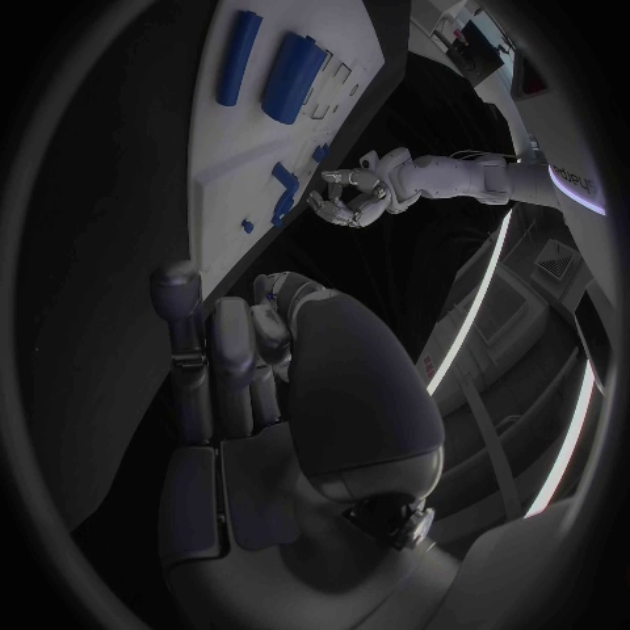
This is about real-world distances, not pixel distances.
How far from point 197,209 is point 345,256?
0.877 meters

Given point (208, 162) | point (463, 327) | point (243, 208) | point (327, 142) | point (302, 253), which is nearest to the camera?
point (208, 162)

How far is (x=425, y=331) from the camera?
1286 millimetres

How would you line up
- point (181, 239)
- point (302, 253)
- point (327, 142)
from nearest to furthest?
point (181, 239)
point (327, 142)
point (302, 253)

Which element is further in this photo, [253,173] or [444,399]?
[444,399]

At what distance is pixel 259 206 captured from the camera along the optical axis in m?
0.233

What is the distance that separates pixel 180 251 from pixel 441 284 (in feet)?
5.068

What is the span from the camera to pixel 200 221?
124mm

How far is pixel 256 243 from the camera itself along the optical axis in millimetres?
392

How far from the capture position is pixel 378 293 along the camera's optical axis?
1.040 metres

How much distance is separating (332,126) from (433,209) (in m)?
1.011

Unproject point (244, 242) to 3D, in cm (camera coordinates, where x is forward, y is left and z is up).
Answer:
(29.3, 11.8, 10.3)

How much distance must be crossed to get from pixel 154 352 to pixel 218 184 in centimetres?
20.8

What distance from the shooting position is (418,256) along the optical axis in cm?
100.6

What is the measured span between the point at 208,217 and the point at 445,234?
1410 mm

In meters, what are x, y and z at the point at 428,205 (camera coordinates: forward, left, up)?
(0.888, -0.743, 0.550)

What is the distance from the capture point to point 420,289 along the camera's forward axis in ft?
3.648

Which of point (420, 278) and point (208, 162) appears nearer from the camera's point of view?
point (208, 162)

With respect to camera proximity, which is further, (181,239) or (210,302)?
(210,302)

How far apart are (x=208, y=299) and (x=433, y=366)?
307.0 centimetres

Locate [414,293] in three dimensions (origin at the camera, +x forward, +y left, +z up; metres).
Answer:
(1.108, -0.722, 0.117)

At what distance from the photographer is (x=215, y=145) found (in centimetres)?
9.7

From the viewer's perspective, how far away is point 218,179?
110 mm
